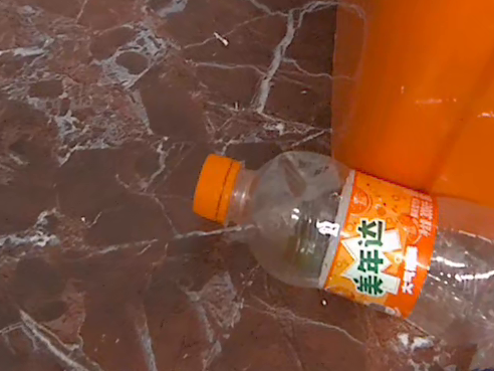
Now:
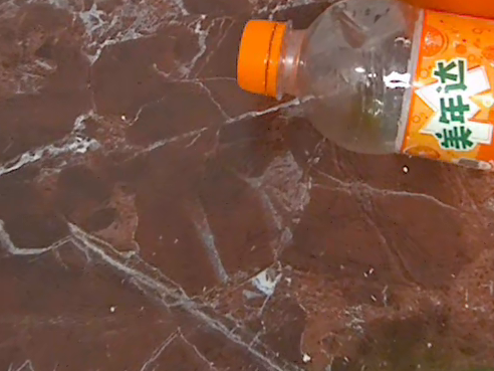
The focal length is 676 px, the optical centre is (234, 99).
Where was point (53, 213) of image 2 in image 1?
[7, 299]
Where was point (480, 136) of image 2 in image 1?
[389, 286]
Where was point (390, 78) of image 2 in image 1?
[321, 225]
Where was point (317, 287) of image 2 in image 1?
out of view
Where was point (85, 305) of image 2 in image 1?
out of view
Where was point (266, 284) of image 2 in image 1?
out of view
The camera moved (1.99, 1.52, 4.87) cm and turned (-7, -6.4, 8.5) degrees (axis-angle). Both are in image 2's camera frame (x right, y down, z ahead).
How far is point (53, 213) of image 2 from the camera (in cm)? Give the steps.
Match in image 1: (7, 299)
Lens distortion: small, but non-square pixels can throw off triangulation
Depth ≈ 30.8 cm
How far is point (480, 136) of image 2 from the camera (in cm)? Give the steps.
Match in image 1: (389, 286)
Lens distortion: small, but non-square pixels can throw off triangulation
Depth ≈ 25.6 cm
